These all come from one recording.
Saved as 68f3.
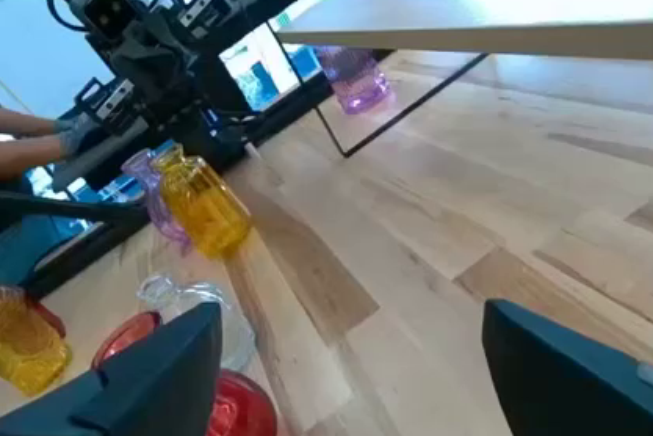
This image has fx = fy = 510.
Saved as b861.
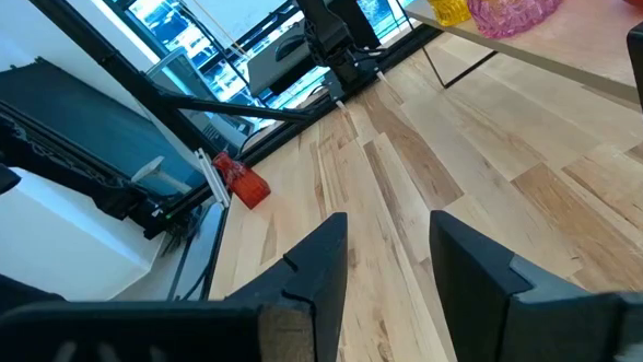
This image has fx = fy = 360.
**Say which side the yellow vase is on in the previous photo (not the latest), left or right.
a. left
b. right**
a

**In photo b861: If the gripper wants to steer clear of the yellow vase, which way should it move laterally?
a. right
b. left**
b

